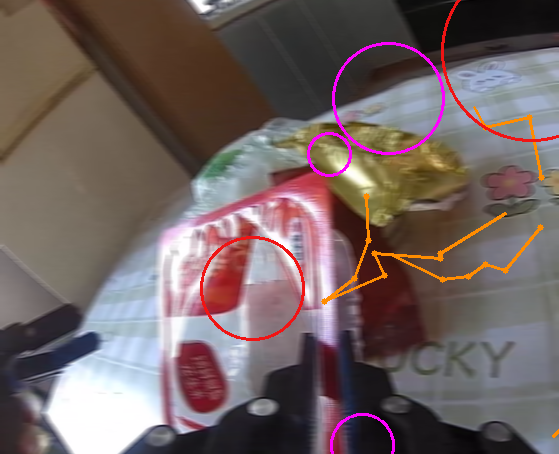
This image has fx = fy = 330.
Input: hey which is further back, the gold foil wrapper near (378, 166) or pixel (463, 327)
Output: gold foil wrapper near (378, 166)
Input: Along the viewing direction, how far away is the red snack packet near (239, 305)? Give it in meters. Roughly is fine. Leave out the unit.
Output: 0.14
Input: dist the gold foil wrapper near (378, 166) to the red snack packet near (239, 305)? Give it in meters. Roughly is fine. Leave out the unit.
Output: 0.12
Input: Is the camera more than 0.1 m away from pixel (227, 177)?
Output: Yep
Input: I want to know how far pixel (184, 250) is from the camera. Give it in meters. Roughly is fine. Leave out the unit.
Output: 0.18
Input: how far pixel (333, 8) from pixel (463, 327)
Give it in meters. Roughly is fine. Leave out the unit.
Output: 1.97
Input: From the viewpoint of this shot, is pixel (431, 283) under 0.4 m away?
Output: Yep
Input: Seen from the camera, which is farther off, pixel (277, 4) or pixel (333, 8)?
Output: pixel (333, 8)
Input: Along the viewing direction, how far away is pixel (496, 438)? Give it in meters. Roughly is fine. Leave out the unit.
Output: 0.05
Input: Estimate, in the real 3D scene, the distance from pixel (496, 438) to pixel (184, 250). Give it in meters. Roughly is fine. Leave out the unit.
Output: 0.17
